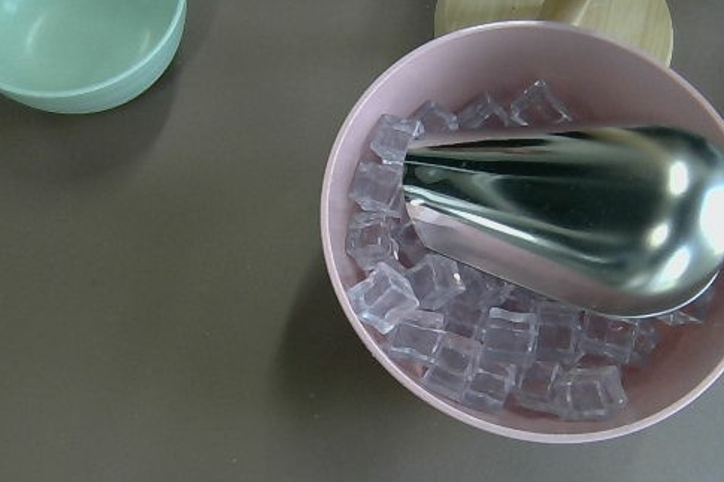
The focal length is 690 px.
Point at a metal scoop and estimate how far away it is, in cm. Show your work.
Location: (612, 220)
Opposite edges: (618, 127), (618, 315)
Span in pixels = 315 - 127 = 188 px
True span: about 8.3 cm
Distance from the camera = focal length * true span / span in pixels = 690 * 8.3 / 188 = 30.5 cm
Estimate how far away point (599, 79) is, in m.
0.35
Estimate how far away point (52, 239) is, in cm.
39.5
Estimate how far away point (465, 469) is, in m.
0.37
